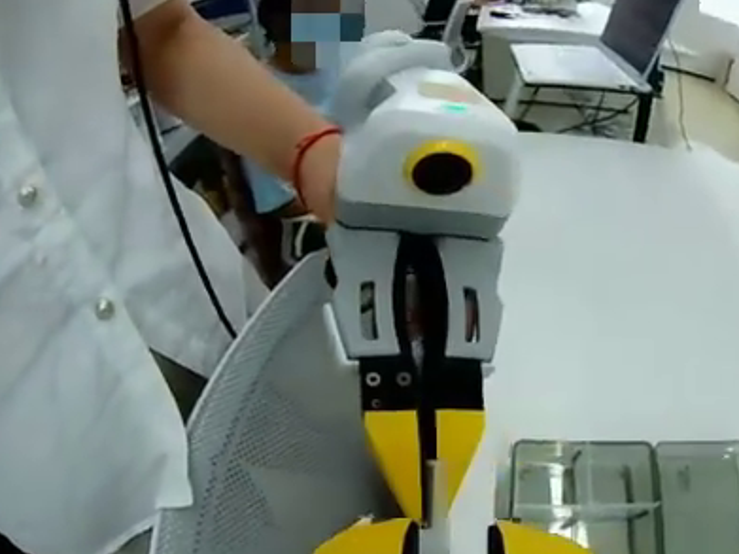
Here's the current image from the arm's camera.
Between the point at (293,428) and the point at (214,426), what's closest to the camera?

The point at (214,426).

Between the point at (503,65) and the point at (581,473), what's closest to the camera?

The point at (581,473).

Between the point at (433,224) and the point at (240,407), what's closest to the camera?

The point at (433,224).

